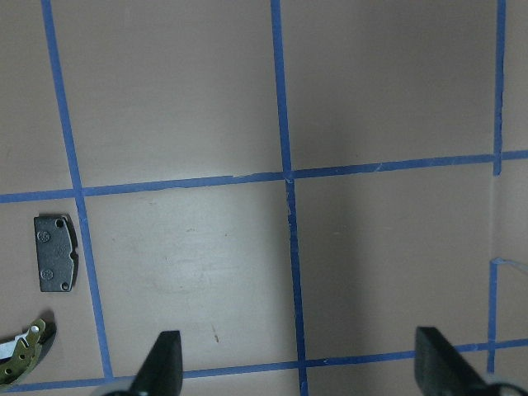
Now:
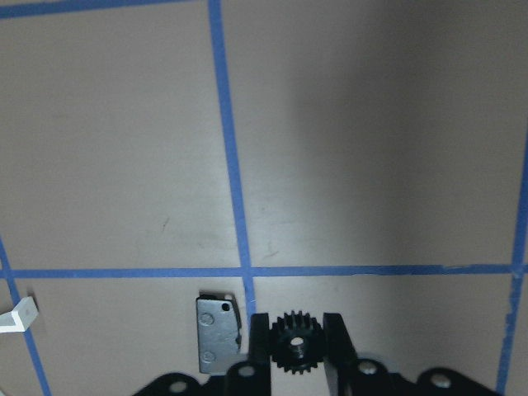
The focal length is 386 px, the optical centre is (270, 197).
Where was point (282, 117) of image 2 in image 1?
[95, 57]
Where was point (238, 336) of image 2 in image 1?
[73, 252]
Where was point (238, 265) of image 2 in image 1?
[71, 186]
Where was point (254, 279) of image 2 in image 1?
[85, 198]
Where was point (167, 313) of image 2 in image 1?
[12, 236]
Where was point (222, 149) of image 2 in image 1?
[50, 85]
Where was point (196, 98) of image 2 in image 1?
[28, 44]
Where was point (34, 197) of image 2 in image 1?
out of view
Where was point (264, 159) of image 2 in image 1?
[84, 92]
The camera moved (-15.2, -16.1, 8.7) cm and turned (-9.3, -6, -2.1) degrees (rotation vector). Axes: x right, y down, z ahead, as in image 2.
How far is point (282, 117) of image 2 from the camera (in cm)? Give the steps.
Match in image 1: (95, 57)
Lens distortion: small
Without the rotation = (95, 57) rotated by (9.3, 6, 2.1) degrees = (137, -17)
Disparity in x = 137 - 282 = -145 px
Pixels from centre = 137 - 270 = -133 px
Depth = (focal length * move right - pixels from centre * move ahead) / disparity = (386 * (-15.2) - (-133) * 8.7) / (-145) = (-5867.2 - (-1157.1)) / (-145) = -4710.1 / (-145) = 32.5 cm
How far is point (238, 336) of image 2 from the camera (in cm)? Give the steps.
Match in image 1: (73, 252)
Lens distortion: small
Without the rotation = (73, 252) rotated by (9.3, 6, 2.1) degrees = (122, 182)
Disparity in y = 182 - 336 = -154 px
Pixels from centre = 182 - 197 = -15 px
Depth = (focal length * move down - pixels from centre * move ahead) / disparity = (386 * (-16.1) - (-15) * 8.7) / (-154) = (-6214.6 - (-130.5)) / (-154) = -6084.1 / (-154) = 39.5 cm
